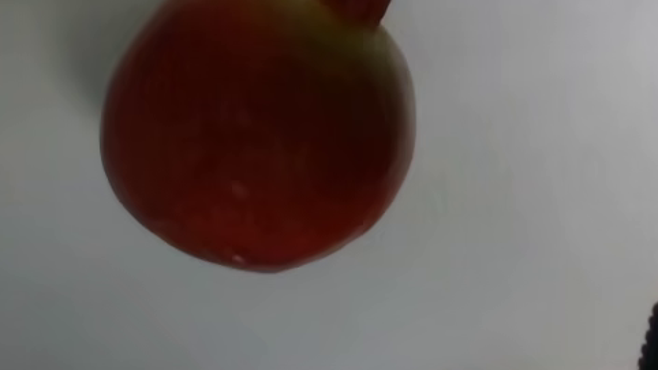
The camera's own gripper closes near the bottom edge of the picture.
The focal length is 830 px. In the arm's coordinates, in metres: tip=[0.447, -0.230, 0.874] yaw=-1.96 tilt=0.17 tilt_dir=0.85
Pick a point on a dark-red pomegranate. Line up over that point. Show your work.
Dark-red pomegranate: at (258, 137)
Spot straight below the gripper: (345, 113)
Offset right in the picture ≈ -0.014 m
Offset up in the picture ≈ 0.016 m (measured parallel to the ground, though from here the point appears below the landing spot)
Picture right, in the arm's axes = (cos(yaw), sin(yaw)) = (cos(-1.96), sin(-1.96)) = (-0.379, -0.925)
Picture up, in the arm's axes = (-sin(yaw), cos(yaw)) = (0.925, -0.379)
Move = offset right · picture right + offset up · picture up = -0.014 · (-0.379, -0.925) + 0.016 · (0.925, -0.379) = (0.020, 0.007) m
Target = tip + move = (0.447, -0.230) + (0.020, 0.007) = (0.467, -0.223) m
Length of the move = √(0.020² + 0.007²) = 0.021 m
Lined up to begin with (within 0.02 m)? 0.021 ≥ 0.02, so no
